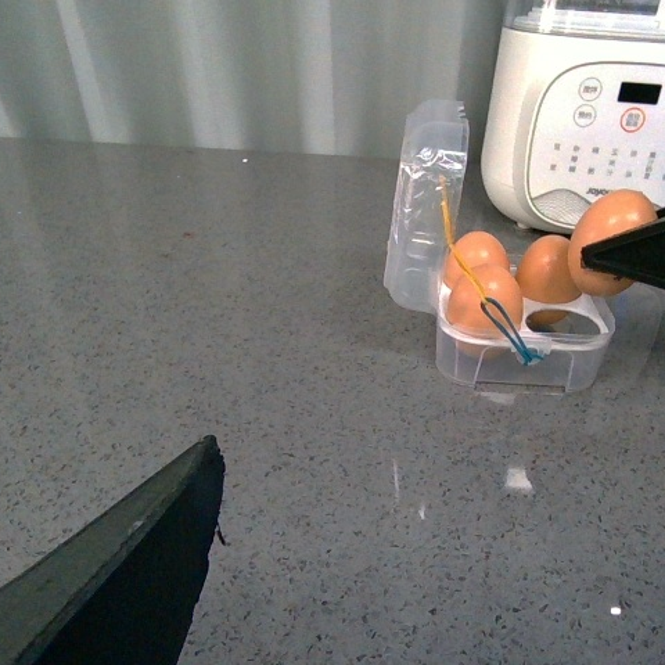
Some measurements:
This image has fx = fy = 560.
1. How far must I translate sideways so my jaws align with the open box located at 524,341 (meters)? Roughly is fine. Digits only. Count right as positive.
+0.06
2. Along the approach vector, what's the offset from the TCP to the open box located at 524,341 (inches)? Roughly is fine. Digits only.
7
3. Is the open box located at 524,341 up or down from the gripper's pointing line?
down
